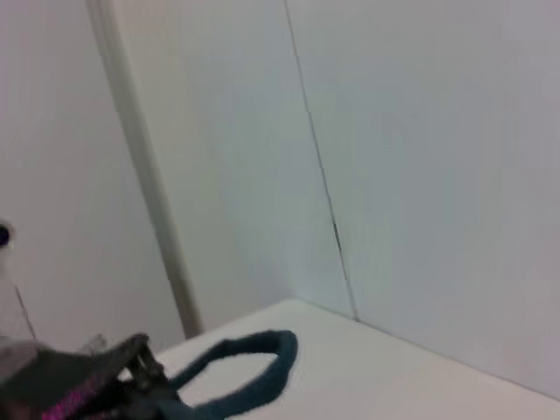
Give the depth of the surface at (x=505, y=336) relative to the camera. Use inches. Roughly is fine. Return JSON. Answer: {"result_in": 20}
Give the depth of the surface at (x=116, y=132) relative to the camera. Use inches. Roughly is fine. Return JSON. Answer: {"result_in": 45}
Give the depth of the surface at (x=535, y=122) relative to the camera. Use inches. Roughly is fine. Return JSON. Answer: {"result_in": 16}
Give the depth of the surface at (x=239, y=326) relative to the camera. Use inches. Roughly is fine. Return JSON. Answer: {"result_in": 32}
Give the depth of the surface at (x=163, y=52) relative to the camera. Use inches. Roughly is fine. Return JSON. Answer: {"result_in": 36}
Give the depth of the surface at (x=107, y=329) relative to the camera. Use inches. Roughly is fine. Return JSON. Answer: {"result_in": 46}
